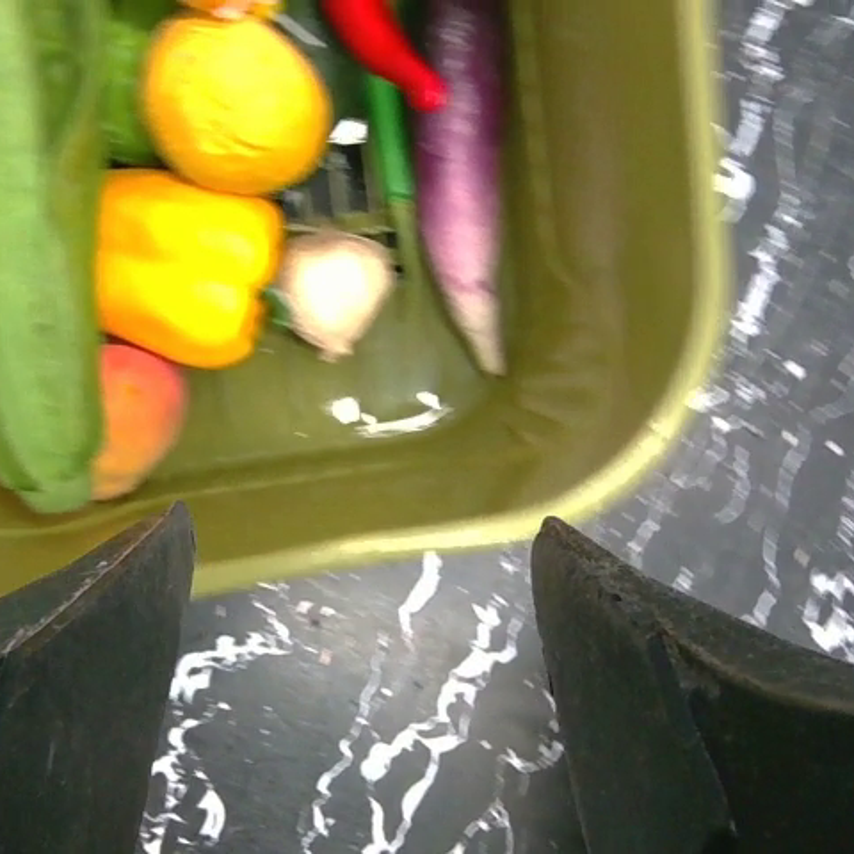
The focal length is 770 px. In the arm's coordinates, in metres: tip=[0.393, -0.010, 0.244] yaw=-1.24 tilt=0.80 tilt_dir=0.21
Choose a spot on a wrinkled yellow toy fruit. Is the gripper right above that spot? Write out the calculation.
Wrinkled yellow toy fruit: at (233, 88)
Where the gripper would land: (316, 439)
Error right in the image ≈ -0.029 m
Error up in the image ≈ 0.119 m
Image right, in the arm's axes = (cos(yaw), sin(yaw)) = (cos(-1.24), sin(-1.24)) = (0.325, -0.946)
Image up, in the arm's axes = (-sin(yaw), cos(yaw)) = (0.946, 0.325)
Move = error right * image right + error up * image up = -0.029 * (0.325, -0.946) + 0.119 * (0.946, 0.325) = (0.103, 0.066) m
New position = tip + move = (0.393, -0.010) + (0.103, 0.066) = (0.496, 0.056) m
Length of the move = sqrt(0.103^2 + 0.066^2) = 0.122 m
Lined up (within 0.02 m)? 0.122 >= 0.02, so no
